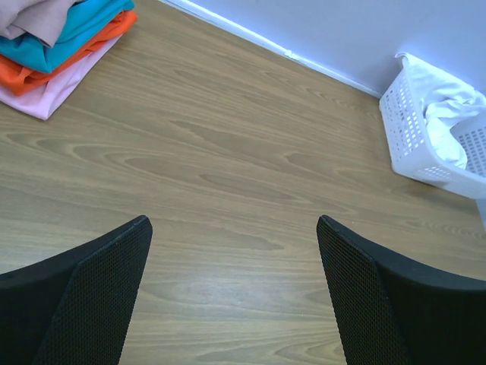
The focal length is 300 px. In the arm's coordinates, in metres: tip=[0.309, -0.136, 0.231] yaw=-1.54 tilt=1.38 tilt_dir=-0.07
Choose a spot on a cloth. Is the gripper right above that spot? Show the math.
Cloth: pixel (89, 15)
Spot straight below the gripper: (148, 285)
Offset right in the picture: about -0.121 m
Offset up in the picture: about 0.279 m
Picture right, in the arm's axes = (cos(yaw), sin(yaw)) = (cos(-1.54), sin(-1.54)) = (0.031, -1.000)
Picture up, in the arm's axes = (-sin(yaw), cos(yaw)) = (1.000, 0.031)
Move = offset right * picture right + offset up * picture up = -0.121 * (0.031, -1.000) + 0.279 * (1.000, 0.031) = (0.275, 0.130) m
Goal = tip + move = (0.309, -0.136) + (0.275, 0.130) = (0.584, -0.006) m
Length of the move = sqrt(0.275^2 + 0.130^2) = 0.304 m
Lined up (within 0.02 m)? 0.304 >= 0.02, so no
